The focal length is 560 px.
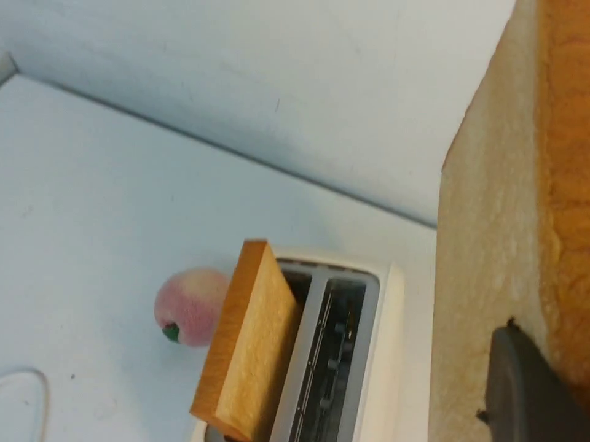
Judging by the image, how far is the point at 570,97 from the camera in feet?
0.313

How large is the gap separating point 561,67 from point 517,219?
0.029 m

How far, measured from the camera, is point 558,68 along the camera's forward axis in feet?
0.320

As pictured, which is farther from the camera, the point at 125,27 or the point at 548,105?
the point at 125,27

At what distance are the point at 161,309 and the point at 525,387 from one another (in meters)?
0.488

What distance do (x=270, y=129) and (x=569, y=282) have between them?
629 mm

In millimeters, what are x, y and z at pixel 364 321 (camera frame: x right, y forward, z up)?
(48, 384, -70)

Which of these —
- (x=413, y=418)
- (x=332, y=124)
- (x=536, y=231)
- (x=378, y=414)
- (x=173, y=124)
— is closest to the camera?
(x=536, y=231)

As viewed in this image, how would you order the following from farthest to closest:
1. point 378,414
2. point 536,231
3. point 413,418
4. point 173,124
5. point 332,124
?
point 173,124, point 332,124, point 413,418, point 378,414, point 536,231

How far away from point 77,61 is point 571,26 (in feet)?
2.642

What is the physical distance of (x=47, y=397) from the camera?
561 mm

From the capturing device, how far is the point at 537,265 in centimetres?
9.1

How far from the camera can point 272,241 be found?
65.5 centimetres

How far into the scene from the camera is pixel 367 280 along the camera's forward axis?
40.3 centimetres

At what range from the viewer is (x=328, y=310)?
0.401 metres

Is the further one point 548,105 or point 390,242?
point 390,242

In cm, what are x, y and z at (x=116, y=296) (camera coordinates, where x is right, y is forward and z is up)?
(-19.4, 62.4, -8.3)

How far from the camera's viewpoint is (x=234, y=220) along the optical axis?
680 millimetres

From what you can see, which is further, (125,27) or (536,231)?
(125,27)

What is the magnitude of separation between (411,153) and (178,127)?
0.350 meters

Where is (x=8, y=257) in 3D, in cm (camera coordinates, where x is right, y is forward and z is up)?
(-32.9, 67.0, -4.3)

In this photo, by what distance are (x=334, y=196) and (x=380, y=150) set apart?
0.305 feet

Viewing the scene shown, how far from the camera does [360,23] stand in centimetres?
51.6
